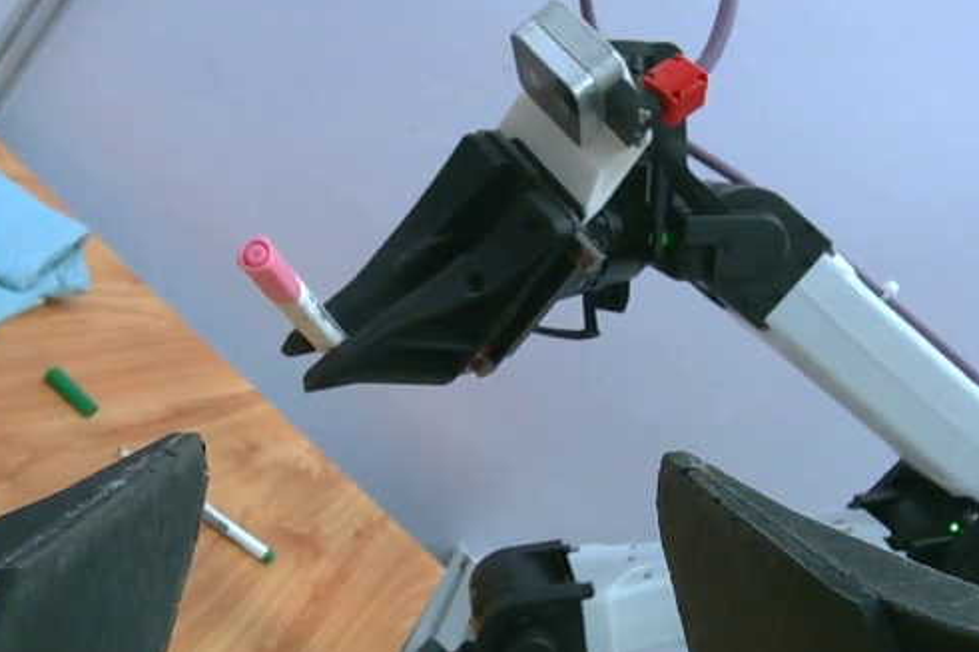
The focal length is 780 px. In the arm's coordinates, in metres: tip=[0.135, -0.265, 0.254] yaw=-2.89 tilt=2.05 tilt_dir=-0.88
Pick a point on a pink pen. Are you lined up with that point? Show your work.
Pink pen: at (264, 262)
Going straight down, the gripper lands: below the picture
Error right in the picture ~ -0.060 m
Error up in the picture ~ 0.105 m
Picture right, in the arm's axes = (cos(yaw), sin(yaw)) = (cos(-2.89), sin(-2.89)) = (-0.969, -0.249)
Picture up, in the arm's axes = (-sin(yaw), cos(yaw)) = (0.249, -0.969)
Move = error right * picture right + error up * picture up = -0.060 * (-0.969, -0.249) + 0.105 * (0.249, -0.969) = (0.084, -0.087) m
New position = tip + move = (0.135, -0.265) + (0.084, -0.087) = (0.219, -0.352) m
Length of the move = sqrt(0.084**2 + (-0.087)**2) = 0.121 m
Lined up (within 0.02 m)? 0.121 >= 0.02, so no
